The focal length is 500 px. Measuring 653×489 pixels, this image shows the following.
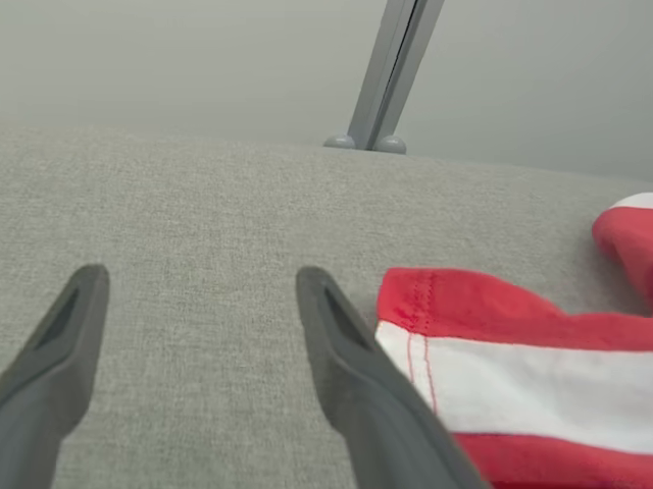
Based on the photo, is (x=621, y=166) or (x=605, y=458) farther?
(x=621, y=166)

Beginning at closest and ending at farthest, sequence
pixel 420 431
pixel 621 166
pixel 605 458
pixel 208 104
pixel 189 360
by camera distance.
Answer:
pixel 420 431 < pixel 605 458 < pixel 189 360 < pixel 208 104 < pixel 621 166

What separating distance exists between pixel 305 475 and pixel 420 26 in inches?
22.28

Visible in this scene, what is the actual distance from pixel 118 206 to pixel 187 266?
5.9 centimetres

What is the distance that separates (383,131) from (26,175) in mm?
507

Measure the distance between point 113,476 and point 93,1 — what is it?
53.4 centimetres

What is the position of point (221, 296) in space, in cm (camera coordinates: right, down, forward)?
(-4.2, 2.1, 19.9)

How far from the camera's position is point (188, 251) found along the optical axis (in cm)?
21.8

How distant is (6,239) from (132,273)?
2.39 inches

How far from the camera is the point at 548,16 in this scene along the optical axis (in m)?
0.62

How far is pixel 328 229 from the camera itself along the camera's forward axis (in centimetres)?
25.7

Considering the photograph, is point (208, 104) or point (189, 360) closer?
point (189, 360)

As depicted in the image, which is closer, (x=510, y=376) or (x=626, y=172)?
(x=510, y=376)

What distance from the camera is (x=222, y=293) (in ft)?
0.66

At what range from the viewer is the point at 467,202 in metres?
0.31

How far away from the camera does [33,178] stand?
24.2cm

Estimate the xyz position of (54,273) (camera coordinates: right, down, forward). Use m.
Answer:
(-0.110, 0.012, 0.187)

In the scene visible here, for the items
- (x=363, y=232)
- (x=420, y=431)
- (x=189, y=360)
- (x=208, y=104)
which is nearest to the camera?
(x=420, y=431)

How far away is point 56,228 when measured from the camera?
0.21 meters

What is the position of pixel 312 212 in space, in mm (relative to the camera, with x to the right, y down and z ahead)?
(-8, -17, 268)

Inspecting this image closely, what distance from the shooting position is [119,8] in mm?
515

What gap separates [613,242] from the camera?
26.5 cm
